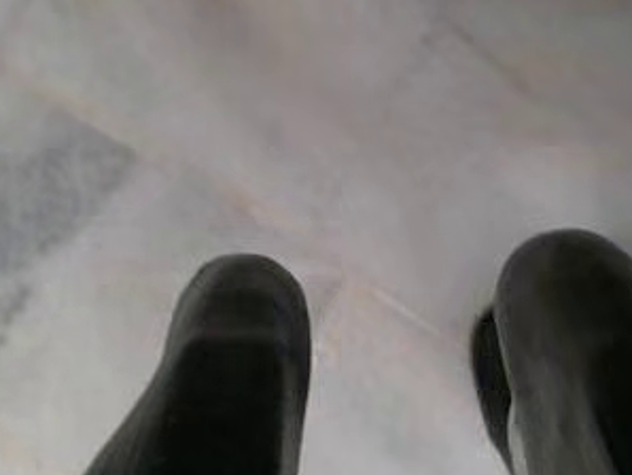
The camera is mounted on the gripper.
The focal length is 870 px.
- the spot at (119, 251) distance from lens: 652 mm
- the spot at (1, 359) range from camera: 665 mm
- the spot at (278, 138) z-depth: 637 mm
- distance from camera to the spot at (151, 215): 649 mm
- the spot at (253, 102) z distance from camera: 639 mm
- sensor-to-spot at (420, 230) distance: 624 mm
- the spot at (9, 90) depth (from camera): 663 mm
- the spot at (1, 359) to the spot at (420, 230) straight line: 338 mm
